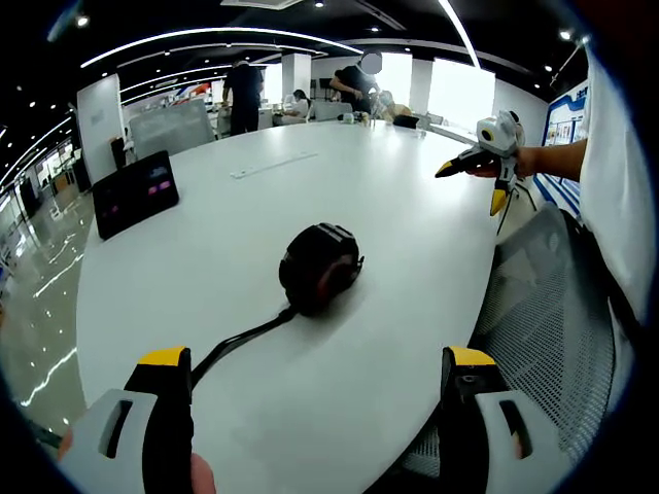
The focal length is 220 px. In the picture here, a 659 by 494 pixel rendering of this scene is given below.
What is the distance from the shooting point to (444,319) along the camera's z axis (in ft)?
0.77

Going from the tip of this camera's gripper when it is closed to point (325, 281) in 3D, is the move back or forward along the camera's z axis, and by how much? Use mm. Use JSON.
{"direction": "forward", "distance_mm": 90}

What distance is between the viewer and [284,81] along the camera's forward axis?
15.436 ft

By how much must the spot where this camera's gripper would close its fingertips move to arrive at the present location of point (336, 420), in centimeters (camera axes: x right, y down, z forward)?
(0.8, 9.6, 3.7)

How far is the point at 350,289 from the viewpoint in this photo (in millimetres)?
269

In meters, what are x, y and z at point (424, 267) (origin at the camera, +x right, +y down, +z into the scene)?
(0.152, 0.026, 0.303)

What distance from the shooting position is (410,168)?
0.67 metres

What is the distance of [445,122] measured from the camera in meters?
3.77

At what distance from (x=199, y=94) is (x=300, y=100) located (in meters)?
3.97

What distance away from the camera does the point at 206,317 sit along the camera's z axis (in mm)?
224

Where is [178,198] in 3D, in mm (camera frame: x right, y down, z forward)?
(-346, -124, 427)

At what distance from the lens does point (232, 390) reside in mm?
165

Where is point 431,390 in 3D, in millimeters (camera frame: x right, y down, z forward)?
(111, 145, 169)

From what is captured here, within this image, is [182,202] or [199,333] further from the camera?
[182,202]

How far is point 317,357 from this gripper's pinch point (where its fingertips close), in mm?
99

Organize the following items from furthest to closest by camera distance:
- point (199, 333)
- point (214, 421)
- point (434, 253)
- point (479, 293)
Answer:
point (434, 253) > point (479, 293) > point (199, 333) > point (214, 421)

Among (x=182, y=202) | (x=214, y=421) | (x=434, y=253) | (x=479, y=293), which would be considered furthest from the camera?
(x=182, y=202)

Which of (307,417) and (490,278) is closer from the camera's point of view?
(307,417)

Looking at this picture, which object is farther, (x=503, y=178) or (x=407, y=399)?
(x=503, y=178)

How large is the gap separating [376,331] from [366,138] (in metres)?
1.02

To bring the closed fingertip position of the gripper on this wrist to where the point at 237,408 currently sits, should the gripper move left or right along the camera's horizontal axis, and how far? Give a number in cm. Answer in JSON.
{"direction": "left", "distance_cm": 8.4}

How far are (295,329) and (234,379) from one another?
0.09 metres

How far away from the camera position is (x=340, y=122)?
138.2cm

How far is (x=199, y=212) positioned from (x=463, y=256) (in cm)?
51.9

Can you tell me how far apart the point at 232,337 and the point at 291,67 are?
662.9cm

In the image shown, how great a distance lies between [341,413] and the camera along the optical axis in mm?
158

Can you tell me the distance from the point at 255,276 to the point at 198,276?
88mm
